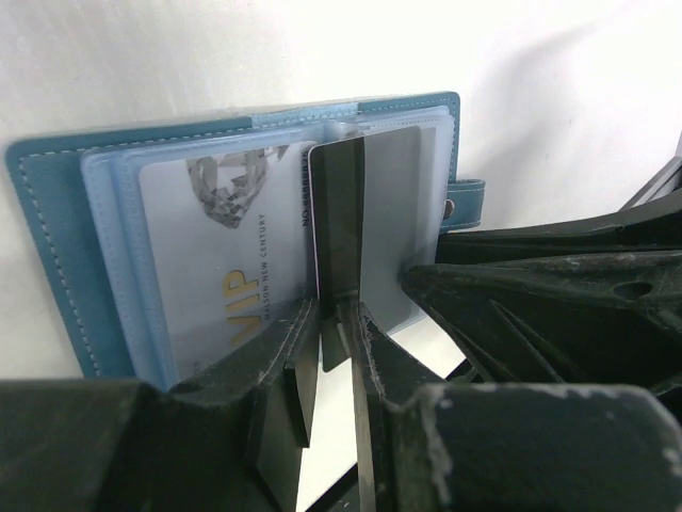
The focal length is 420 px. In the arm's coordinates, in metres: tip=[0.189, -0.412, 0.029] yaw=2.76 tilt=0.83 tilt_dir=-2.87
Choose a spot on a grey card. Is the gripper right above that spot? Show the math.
Grey card: pixel (400, 213)
Spot straight below the gripper: (328, 302)
Offset right in the image: about 0.035 m
Offset up in the image: about 0.027 m
Image right, in the arm's axes = (cos(yaw), sin(yaw)) = (cos(2.76), sin(2.76)) = (-0.928, 0.372)
Image up, in the arm's axes = (-sin(yaw), cos(yaw)) = (-0.372, -0.928)
Move = offset right * image right + offset up * image up = 0.035 * (-0.928, 0.372) + 0.027 * (-0.372, -0.928) = (-0.043, -0.012) m
New position = tip + move = (0.189, -0.412) + (-0.043, -0.012) = (0.146, -0.424) m
Distance to move = sqrt((-0.043)^2 + (-0.012)^2) = 0.045 m
Lined up (within 0.02 m)? 0.045 >= 0.02, so no
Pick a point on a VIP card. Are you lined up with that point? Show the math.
VIP card: pixel (225, 245)
Spot straight below the gripper: (328, 302)
Offset right in the image: about -0.034 m
Offset up in the image: about 0.029 m
Image right, in the arm's axes = (cos(yaw), sin(yaw)) = (cos(2.76), sin(2.76)) = (-0.928, 0.372)
Image up, in the arm's axes = (-sin(yaw), cos(yaw)) = (-0.372, -0.928)
Move = offset right * image right + offset up * image up = -0.034 * (-0.928, 0.372) + 0.029 * (-0.372, -0.928) = (0.021, -0.040) m
New position = tip + move = (0.189, -0.412) + (0.021, -0.040) = (0.210, -0.452) m
Distance to move = sqrt(0.021^2 + (-0.040)^2) = 0.045 m
Lined up (within 0.02 m)? 0.045 >= 0.02, so no
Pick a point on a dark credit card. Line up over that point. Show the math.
Dark credit card: pixel (339, 213)
Spot straight below the gripper: (328, 302)
Offset right in the image: about 0.005 m
Offset up in the image: about 0.032 m
Image right, in the arm's axes = (cos(yaw), sin(yaw)) = (cos(2.76), sin(2.76)) = (-0.928, 0.372)
Image up, in the arm's axes = (-sin(yaw), cos(yaw)) = (-0.372, -0.928)
Move = offset right * image right + offset up * image up = 0.005 * (-0.928, 0.372) + 0.032 * (-0.372, -0.928) = (-0.017, -0.028) m
New position = tip + move = (0.189, -0.412) + (-0.017, -0.028) = (0.172, -0.440) m
Distance to move = sqrt((-0.017)^2 + (-0.028)^2) = 0.033 m
Lined up to begin with (within 0.02 m)? 0.033 >= 0.02, so no
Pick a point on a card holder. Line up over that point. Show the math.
Card holder: pixel (48, 245)
Spot straight below the gripper: (328, 302)
Offset right in the image: about -0.076 m
Offset up in the image: about 0.039 m
Image right, in the arm's axes = (cos(yaw), sin(yaw)) = (cos(2.76), sin(2.76)) = (-0.928, 0.372)
Image up, in the arm's axes = (-sin(yaw), cos(yaw)) = (-0.372, -0.928)
Move = offset right * image right + offset up * image up = -0.076 * (-0.928, 0.372) + 0.039 * (-0.372, -0.928) = (0.056, -0.064) m
New position = tip + move = (0.189, -0.412) + (0.056, -0.064) = (0.245, -0.476) m
Distance to move = sqrt(0.056^2 + (-0.064)^2) = 0.085 m
Lined up to begin with (within 0.02 m)? 0.085 >= 0.02, so no
